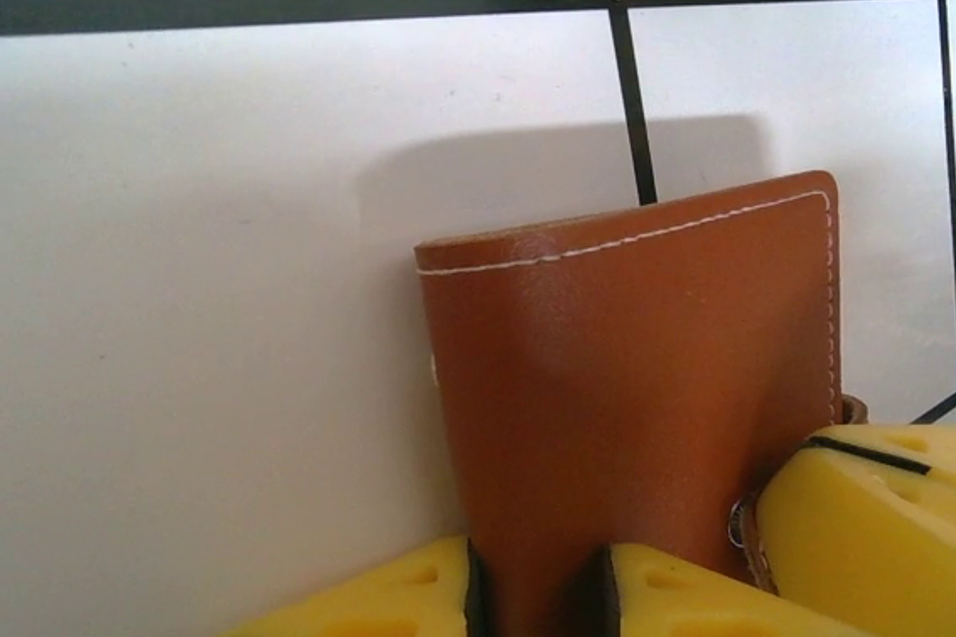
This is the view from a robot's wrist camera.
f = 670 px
The separation between the fingertips and the folded holder at (641, 380) measures 31 millimetres.
Viewed through the wrist-mounted camera, the tiles at (220, 346) are displaced vertically from the gripper's boresight by 38 millimetres up.
The tiles at (220, 346) are positioned to the gripper's left.
